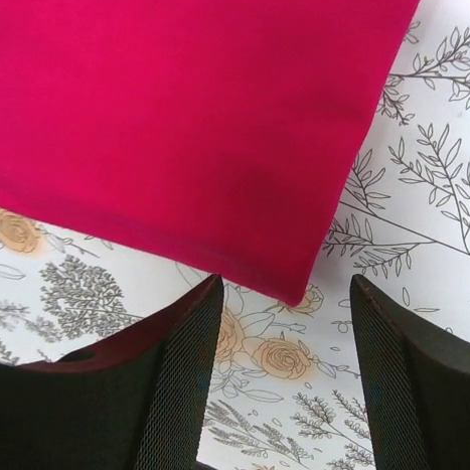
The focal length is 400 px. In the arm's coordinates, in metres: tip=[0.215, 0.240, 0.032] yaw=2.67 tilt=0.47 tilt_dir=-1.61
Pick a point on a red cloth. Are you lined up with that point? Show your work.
Red cloth: pixel (180, 123)
Spot straight below the gripper: (294, 262)
Offset right in the image ≈ -0.041 m
Offset up in the image ≈ 0.056 m
Image right, in the arm's axes = (cos(yaw), sin(yaw)) = (cos(2.67), sin(2.67)) = (-0.891, 0.454)
Image up, in the arm's axes = (-sin(yaw), cos(yaw)) = (-0.454, -0.891)
Move = offset right · image right + offset up · image up = -0.041 · (-0.891, 0.454) + 0.056 · (-0.454, -0.891) = (0.011, -0.069) m
Target = tip + move = (0.215, 0.240) + (0.011, -0.069) = (0.226, 0.171) m
Distance to move = √(0.011² + (-0.069)²) = 0.070 m
Lined up (within 0.02 m)? 0.070 ≥ 0.02, so no
